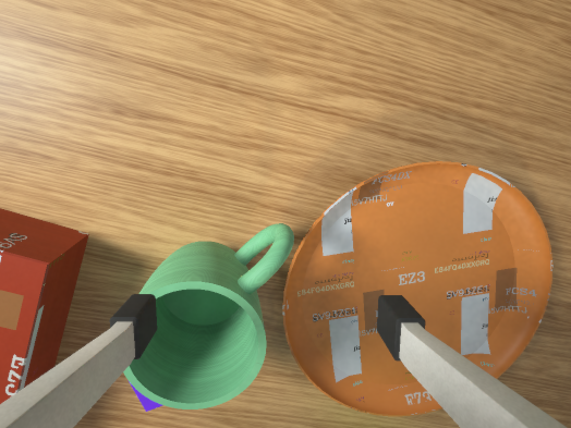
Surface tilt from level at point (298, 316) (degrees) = 28
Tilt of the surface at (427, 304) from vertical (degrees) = 90
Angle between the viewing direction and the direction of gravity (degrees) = 18
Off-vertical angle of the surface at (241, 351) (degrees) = 2
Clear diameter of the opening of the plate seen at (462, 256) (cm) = 19
